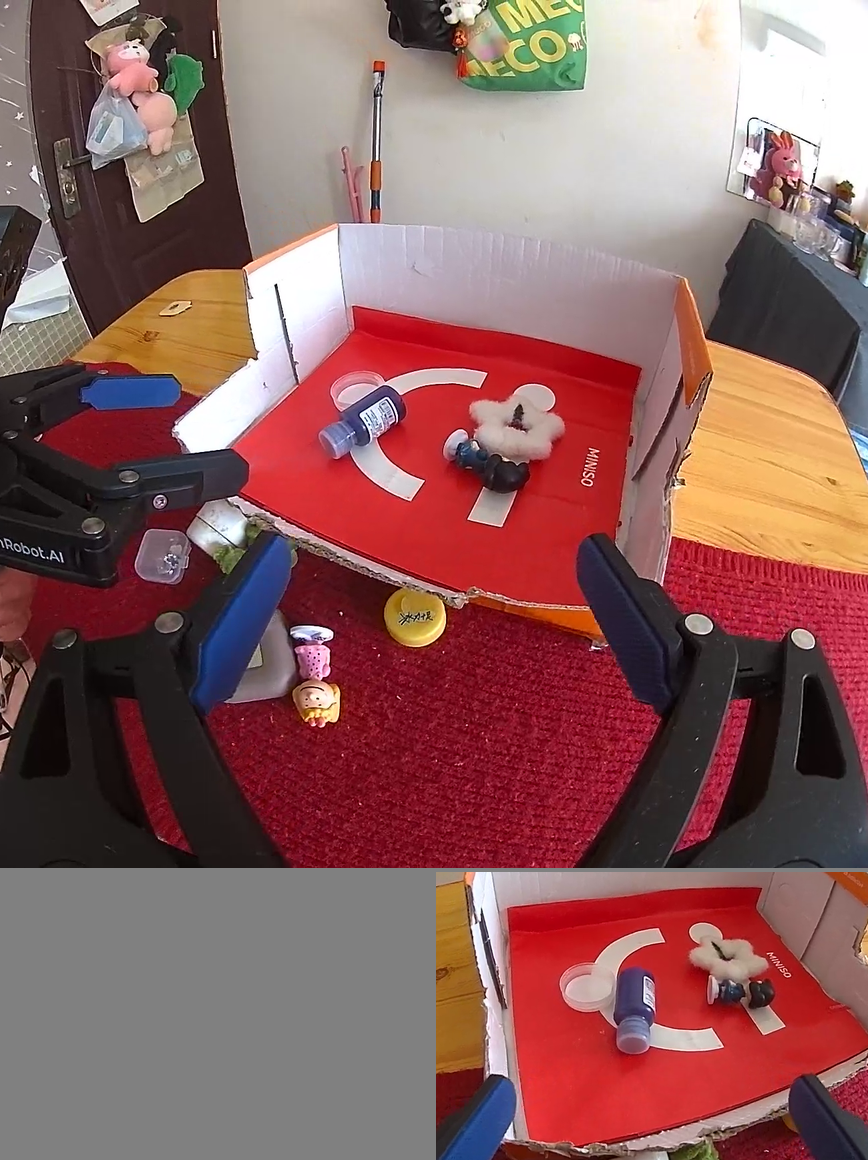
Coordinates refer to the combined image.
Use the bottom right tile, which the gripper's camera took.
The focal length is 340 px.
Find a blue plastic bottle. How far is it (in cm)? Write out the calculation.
Location: (632, 1008)
Endpoints: (613, 1010), (655, 1011)
Apparent span = sqrt((655 - 613)^2 + (1011 - 1010)^2) = 42 px
Physical span ≈ 2.6 cm
Depth = focal length * physical span / apparent span = 340 * 2.6 / 42 = 21.0 cm
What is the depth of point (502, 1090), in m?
0.095
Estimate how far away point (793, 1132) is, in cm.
18.8
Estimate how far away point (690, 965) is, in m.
0.284
